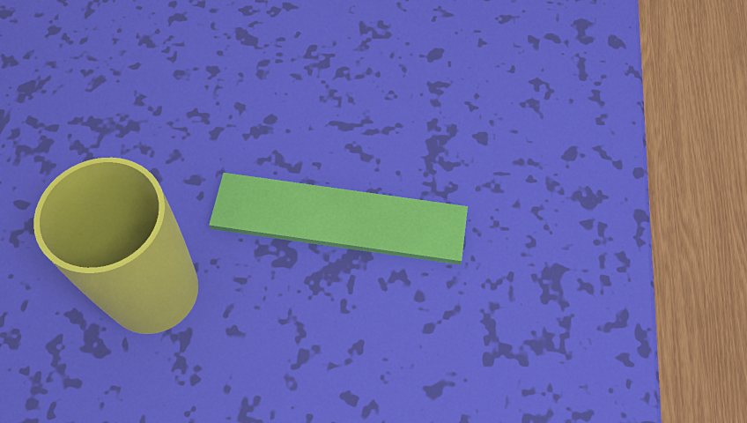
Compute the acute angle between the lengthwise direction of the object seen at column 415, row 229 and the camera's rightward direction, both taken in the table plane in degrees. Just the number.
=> 9
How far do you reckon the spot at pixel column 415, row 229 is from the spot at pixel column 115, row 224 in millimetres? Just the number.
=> 94
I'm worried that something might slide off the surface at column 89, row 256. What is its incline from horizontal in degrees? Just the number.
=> 87
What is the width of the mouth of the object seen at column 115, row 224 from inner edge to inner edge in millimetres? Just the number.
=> 30
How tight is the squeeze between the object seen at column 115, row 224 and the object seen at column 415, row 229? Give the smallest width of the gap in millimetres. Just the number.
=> 13
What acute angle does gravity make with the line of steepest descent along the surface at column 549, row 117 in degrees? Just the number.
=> 90
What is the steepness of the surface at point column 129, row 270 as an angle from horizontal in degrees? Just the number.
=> 90
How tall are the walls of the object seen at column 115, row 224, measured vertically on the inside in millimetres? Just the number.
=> 51
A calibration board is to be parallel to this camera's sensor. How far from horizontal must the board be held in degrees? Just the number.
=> 27
